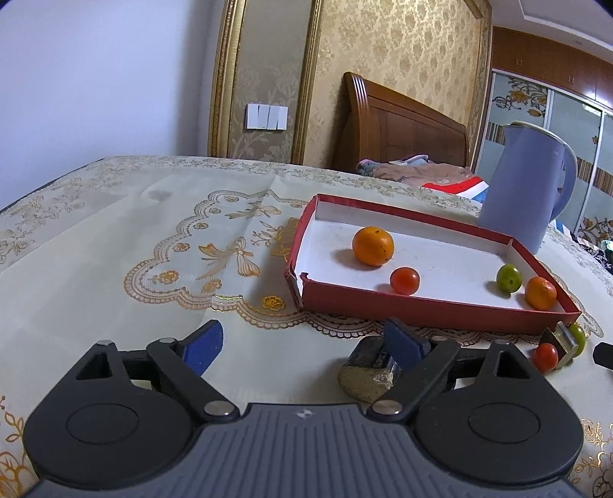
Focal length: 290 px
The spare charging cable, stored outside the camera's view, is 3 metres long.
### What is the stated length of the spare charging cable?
The spare charging cable is stated to be 3 metres long.

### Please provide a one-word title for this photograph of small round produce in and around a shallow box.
Fruits

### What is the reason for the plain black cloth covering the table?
The tablecloth is white with gold patterns.

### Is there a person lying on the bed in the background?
No, nobody is visible.

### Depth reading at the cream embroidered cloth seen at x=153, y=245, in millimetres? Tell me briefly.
Close to 269 millimeters.

